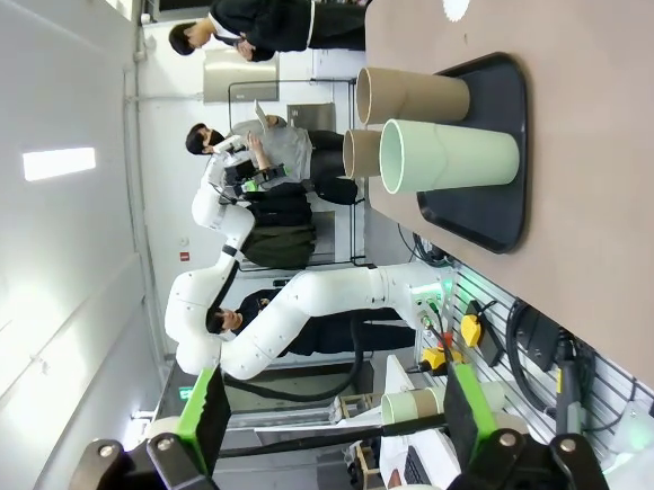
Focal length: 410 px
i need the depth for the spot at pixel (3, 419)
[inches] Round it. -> 67in
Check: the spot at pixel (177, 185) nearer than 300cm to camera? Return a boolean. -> false
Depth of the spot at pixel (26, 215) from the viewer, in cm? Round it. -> 227cm
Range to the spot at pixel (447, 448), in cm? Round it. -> 86cm
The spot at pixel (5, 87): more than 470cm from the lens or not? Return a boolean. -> false
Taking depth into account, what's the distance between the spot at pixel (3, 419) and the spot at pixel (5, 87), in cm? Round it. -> 206cm
